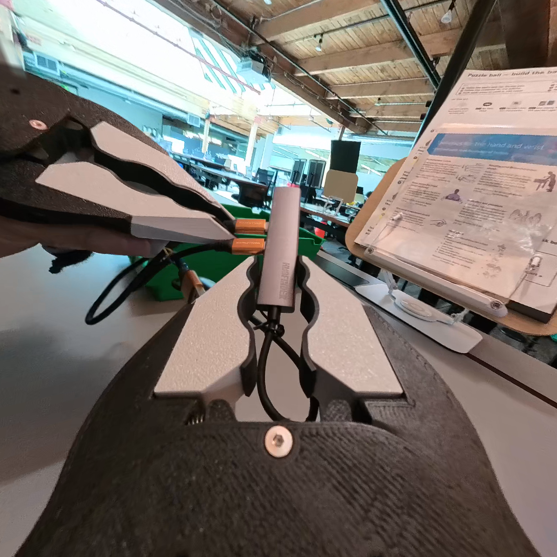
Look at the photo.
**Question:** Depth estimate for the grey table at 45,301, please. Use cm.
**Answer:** Depth: 24.8 cm.

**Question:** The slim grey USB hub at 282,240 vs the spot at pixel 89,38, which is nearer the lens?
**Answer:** The slim grey USB hub at 282,240 sits closer.

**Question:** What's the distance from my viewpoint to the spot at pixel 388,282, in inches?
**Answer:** The depth is 20.8 in.

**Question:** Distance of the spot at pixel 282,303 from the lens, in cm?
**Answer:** It's about 12.1 cm away.

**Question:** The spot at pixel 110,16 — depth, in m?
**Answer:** Close to 4.358 m.

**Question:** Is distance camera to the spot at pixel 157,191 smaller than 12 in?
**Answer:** yep

